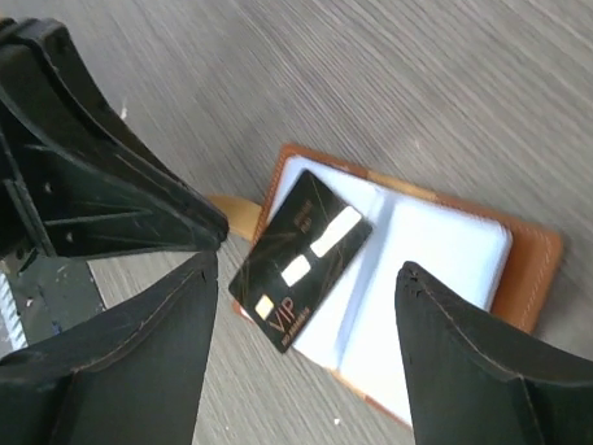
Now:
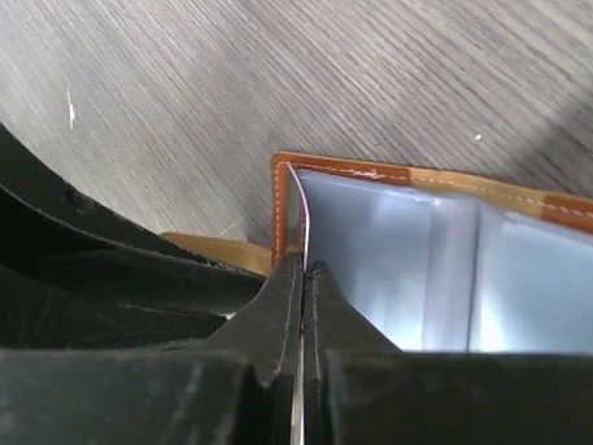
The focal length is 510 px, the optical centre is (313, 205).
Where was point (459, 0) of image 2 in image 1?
[415, 72]
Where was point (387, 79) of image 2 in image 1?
[369, 109]
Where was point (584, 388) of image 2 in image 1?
on the gripper
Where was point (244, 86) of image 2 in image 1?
[276, 105]
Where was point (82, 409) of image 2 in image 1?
on the gripper
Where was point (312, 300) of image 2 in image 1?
on the gripper
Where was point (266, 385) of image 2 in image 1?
on the gripper
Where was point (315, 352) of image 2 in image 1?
on the gripper
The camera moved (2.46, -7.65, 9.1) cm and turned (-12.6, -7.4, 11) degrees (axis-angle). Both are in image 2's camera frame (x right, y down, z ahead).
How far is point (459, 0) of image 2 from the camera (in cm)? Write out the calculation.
Same point in image 1: (415, 72)
Lens distortion: small
Without the rotation = (415, 72) rotated by (12.6, 7.4, -11) degrees = (456, -91)
Disparity in y = -91 - 0 = -91 px
Pixels from centre = -91 - 205 = -296 px
Depth = (focal length · move down - pixels from centre · move ahead) / disparity = (510 · (-7.65) - (-296) · 9.1) / (-91) = (-3901.5 - (-2693.6)) / (-91) = -1207.9 / (-91) = 13.3 cm
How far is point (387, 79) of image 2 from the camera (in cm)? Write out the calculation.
Same point in image 1: (369, 109)
Lens distortion: small
Without the rotation = (369, 109) rotated by (12.6, 7.4, -11) degrees = (411, -34)
Disparity in y = -34 - 79 = -113 px
Pixels from centre = -34 - 205 = -239 px
Depth = (focal length · move down - pixels from centre · move ahead) / disparity = (510 · (-7.65) - (-239) · 9.1) / (-113) = (-3901.5 - (-2174.9)) / (-113) = -1726.6 / (-113) = 15.3 cm
